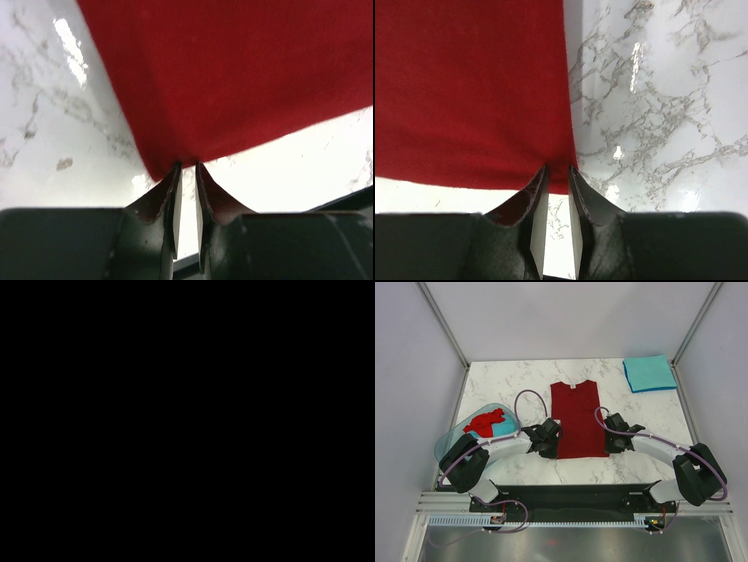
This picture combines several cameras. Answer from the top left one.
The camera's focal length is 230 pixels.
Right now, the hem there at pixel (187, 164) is 0.4 cm from the gripper tips.
